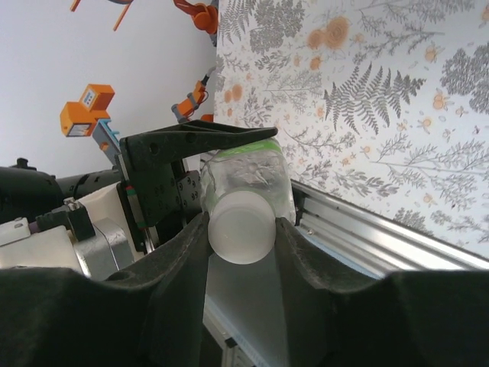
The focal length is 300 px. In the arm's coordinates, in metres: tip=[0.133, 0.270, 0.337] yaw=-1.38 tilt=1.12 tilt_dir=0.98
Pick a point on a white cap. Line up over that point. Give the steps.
White cap: at (241, 225)
Where the gripper would land: (486, 171)
Gap right in the image ≈ 0.011 m (measured in the arm's xy plane; from this camera angle, the point appears left of the landing spot)
Gap up in the image ≈ 0.002 m
Image right, in the arm's axes = (cos(yaw), sin(yaw)) = (cos(-1.38), sin(-1.38)) = (0.190, -0.982)
Image up, in the arm's axes = (-sin(yaw), cos(yaw)) = (0.982, 0.190)
Move = gap right × image right + gap up × image up = 0.011 × (0.190, -0.982) + 0.002 × (0.982, 0.190) = (0.004, -0.010) m
Target = tip + move = (0.133, 0.270) + (0.004, -0.010) = (0.137, 0.260) m
Distance to move = √(0.004² + (-0.010)²) = 0.011 m
Lined up to begin with (within 0.02 m)? 0.011 < 0.02, so yes
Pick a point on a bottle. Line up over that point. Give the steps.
Bottle: at (237, 168)
Where the gripper would land: (486, 171)
Gap right in the image ≈ -0.036 m
Gap up in the image ≈ 0.020 m
Image right, in the arm's axes = (cos(yaw), sin(yaw)) = (cos(-1.38), sin(-1.38)) = (0.190, -0.982)
Image up, in the arm's axes = (-sin(yaw), cos(yaw)) = (0.982, 0.190)
Move = gap right × image right + gap up × image up = -0.036 × (0.190, -0.982) + 0.020 × (0.982, 0.190) = (0.013, 0.039) m
Target = tip + move = (0.133, 0.270) + (0.013, 0.039) = (0.146, 0.309) m
Distance to move = √(0.013² + 0.039²) = 0.041 m
Lined up to begin with (within 0.02 m)? 0.041 ≥ 0.02, so no
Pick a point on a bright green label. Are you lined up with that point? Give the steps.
Bright green label: at (265, 144)
Where the gripper would land: (486, 171)
Gap right in the image ≈ -0.058 m
Gap up in the image ≈ 0.033 m
Image right, in the arm's axes = (cos(yaw), sin(yaw)) = (cos(-1.38), sin(-1.38)) = (0.190, -0.982)
Image up, in the arm's axes = (-sin(yaw), cos(yaw)) = (0.982, 0.190)
Move = gap right × image right + gap up × image up = -0.058 × (0.190, -0.982) + 0.033 × (0.982, 0.190) = (0.021, 0.063) m
Target = tip + move = (0.133, 0.270) + (0.021, 0.063) = (0.154, 0.333) m
Distance to move = √(0.021² + 0.063²) = 0.066 m
Lined up (within 0.02 m)? 0.066 ≥ 0.02, so no
